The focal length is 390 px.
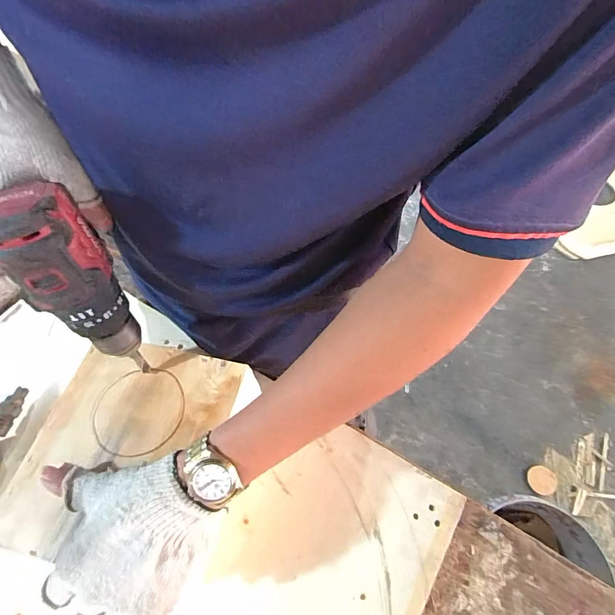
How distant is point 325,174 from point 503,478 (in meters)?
1.116

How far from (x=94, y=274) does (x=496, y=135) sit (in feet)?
0.859

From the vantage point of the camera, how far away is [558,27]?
142 mm

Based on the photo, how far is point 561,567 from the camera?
1.266ft

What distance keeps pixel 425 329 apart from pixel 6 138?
0.299 metres

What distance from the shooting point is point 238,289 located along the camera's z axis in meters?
0.323

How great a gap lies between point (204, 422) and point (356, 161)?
0.271 meters

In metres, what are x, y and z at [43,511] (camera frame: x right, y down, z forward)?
(-0.221, 0.172, 0.335)

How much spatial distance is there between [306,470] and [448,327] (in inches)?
10.20

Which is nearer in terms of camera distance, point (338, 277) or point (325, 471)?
point (338, 277)

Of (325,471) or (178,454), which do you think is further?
(325,471)

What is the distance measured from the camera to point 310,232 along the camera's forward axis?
0.854 ft

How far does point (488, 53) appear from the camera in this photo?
15.6cm

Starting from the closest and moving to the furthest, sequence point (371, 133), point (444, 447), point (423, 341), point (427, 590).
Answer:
1. point (371, 133)
2. point (423, 341)
3. point (427, 590)
4. point (444, 447)

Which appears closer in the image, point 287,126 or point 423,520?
point 287,126

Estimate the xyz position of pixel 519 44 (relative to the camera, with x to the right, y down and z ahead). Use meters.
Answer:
(0.082, -0.101, 0.149)

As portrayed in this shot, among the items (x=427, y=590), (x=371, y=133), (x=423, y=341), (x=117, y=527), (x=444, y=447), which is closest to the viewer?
(x=371, y=133)

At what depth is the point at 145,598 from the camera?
0.276 m

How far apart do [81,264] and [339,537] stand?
344 millimetres

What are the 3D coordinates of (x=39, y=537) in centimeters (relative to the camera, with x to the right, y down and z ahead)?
(-21.7, 18.8, 32.5)

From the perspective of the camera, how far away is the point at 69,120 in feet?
0.858

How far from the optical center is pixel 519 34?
5.78 inches

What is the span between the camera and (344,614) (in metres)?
0.359
